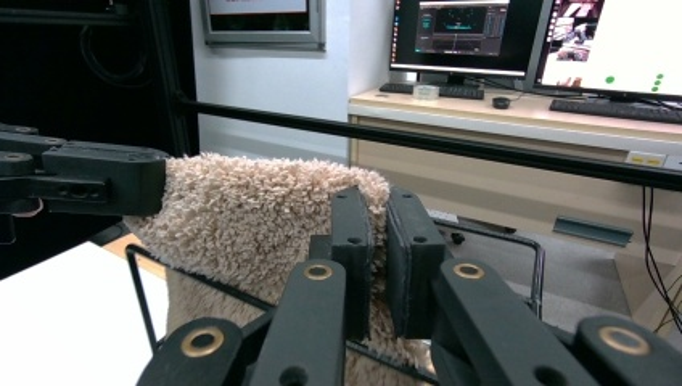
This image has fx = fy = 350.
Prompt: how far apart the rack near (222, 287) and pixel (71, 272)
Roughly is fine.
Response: Roughly 59 cm

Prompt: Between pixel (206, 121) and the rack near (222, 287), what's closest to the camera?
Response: The rack near (222, 287)

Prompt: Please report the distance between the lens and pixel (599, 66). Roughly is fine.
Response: Roughly 126 cm

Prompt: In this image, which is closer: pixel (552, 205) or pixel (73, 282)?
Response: Pixel (73, 282)

